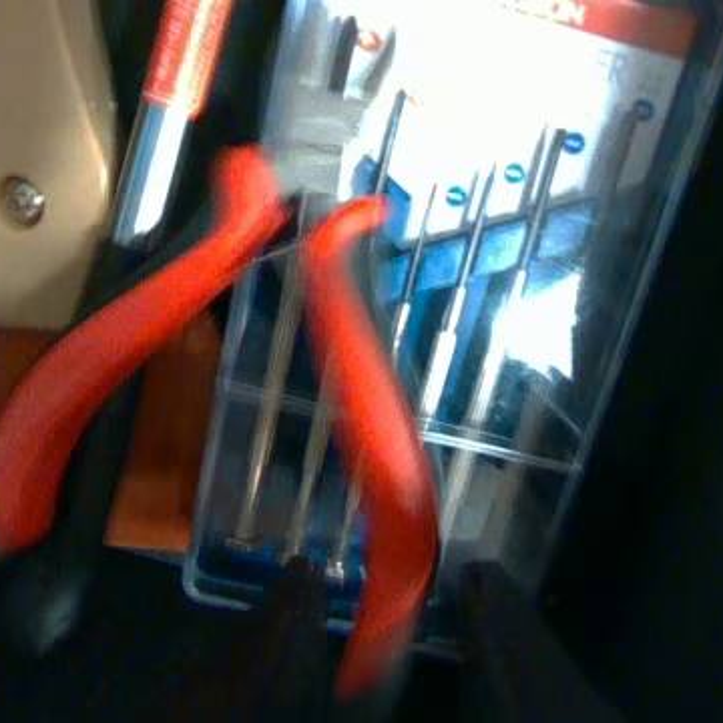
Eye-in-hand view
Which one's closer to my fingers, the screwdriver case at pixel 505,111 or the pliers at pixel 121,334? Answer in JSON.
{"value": "pliers"}
